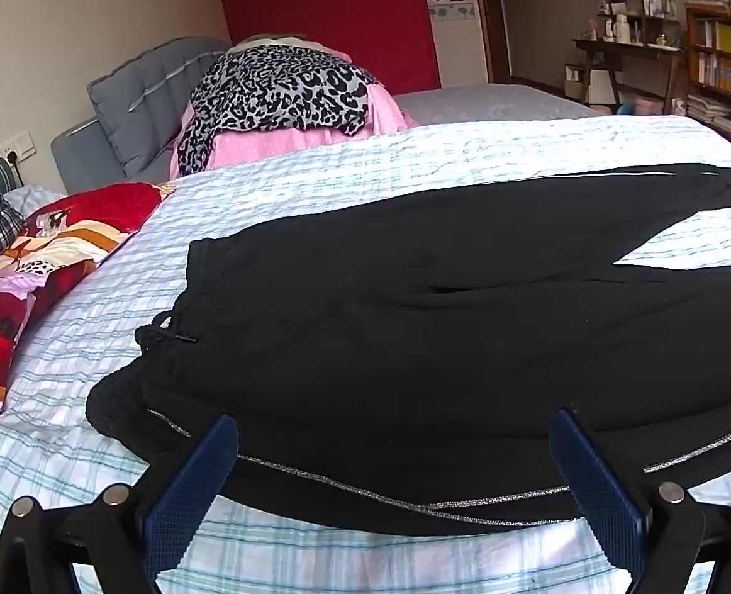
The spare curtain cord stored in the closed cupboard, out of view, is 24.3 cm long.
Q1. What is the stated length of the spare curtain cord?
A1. 24.3 cm

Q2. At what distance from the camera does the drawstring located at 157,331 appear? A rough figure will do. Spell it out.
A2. Thirty-two centimetres.

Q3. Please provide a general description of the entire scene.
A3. A pair of black trousers with silvery side trim lies spread across a bed covered in pale blue and white plaid fabric, with two gripper fingers in the foreground. A red patterned textile lies to the left, and a leopard-print fabric rests over pink fabric beyond the bed. Shelves of books and a desk holding various items are visible in the background.

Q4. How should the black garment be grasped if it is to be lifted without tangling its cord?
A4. Grasp the waistband fabric firmly on either side of the cord, keeping the cord itself clear of the gripper.

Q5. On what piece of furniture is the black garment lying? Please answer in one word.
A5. Bed

